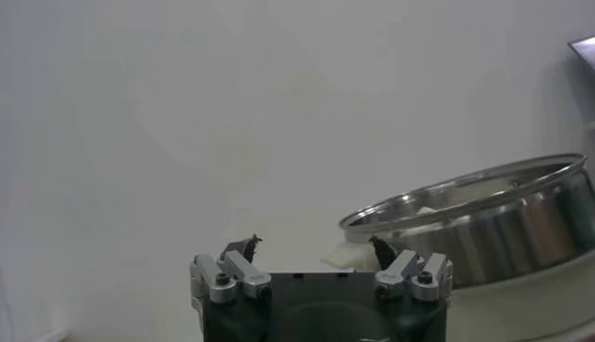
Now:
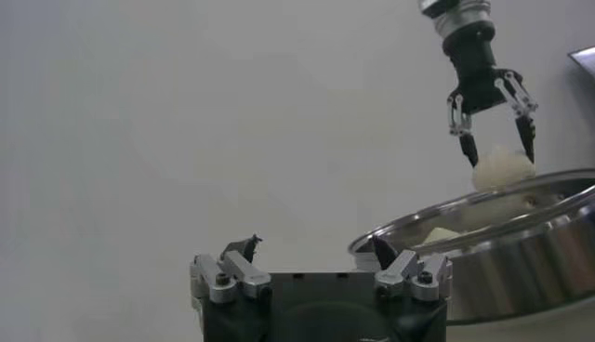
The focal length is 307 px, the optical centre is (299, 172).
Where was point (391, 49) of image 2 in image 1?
[392, 32]
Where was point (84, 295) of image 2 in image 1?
[84, 263]
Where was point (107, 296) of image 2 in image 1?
[107, 266]
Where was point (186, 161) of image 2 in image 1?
[184, 137]
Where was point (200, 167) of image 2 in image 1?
[198, 144]
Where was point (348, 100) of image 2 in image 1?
[346, 82]
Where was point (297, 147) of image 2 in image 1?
[294, 127]
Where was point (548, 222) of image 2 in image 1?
[523, 199]
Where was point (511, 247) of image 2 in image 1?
[488, 221]
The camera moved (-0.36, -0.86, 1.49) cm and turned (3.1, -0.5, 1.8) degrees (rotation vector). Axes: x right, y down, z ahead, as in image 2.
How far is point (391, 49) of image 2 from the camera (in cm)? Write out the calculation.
In image 1: (392, 32)
Lens distortion: small
Without the rotation = (392, 32) rotated by (-3.1, 0.5, -1.8) degrees = (389, 48)
Shift in x = 389 - 391 = -2 px, too small to triangulate
Depth ≈ 84.7 cm
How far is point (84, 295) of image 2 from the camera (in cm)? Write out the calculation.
In image 1: (84, 263)
Lens distortion: small
Without the rotation = (84, 263) rotated by (-3.1, 0.5, -1.8) degrees = (87, 288)
Shift in y = 288 - 295 = -7 px, too small to triangulate
Depth ≈ 59.8 cm
